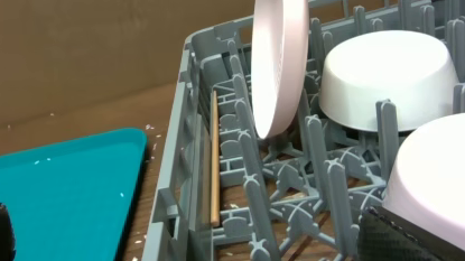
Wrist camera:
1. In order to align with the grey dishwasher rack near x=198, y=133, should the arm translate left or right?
right
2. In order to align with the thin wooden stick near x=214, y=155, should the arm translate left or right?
right
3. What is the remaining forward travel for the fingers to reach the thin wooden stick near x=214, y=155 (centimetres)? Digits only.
25.1
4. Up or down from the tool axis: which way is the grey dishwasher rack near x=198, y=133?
down
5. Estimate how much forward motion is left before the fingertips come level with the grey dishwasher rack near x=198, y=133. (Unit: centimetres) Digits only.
24.4
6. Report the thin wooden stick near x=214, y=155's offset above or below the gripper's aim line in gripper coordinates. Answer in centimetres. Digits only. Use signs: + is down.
15.0
